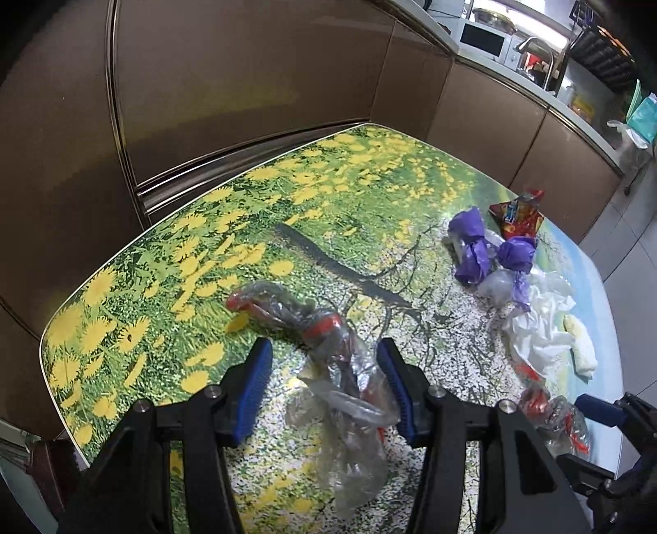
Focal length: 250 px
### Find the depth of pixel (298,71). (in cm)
Depth: 30.8 cm.

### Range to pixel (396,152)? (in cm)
It's 34.3 cm away.

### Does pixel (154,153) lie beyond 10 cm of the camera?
Yes

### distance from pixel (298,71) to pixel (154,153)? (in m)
My estimate is 0.258 m.

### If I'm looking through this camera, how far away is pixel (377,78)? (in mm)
464 mm, roughly.

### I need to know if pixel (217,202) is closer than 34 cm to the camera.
Yes

